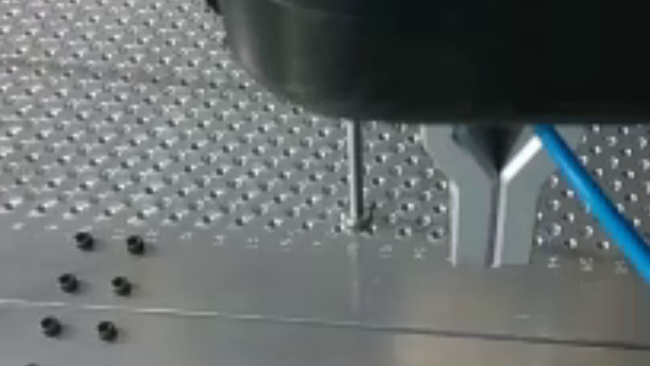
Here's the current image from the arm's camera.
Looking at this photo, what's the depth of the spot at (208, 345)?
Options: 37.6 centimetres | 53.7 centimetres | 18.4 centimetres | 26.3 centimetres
53.7 centimetres
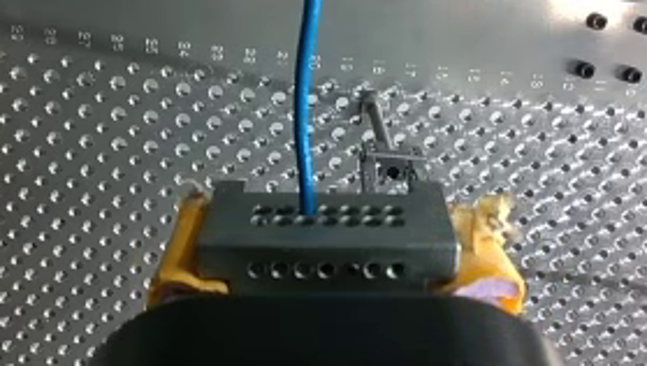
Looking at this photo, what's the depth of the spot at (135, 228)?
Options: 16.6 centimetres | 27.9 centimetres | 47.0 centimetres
47.0 centimetres
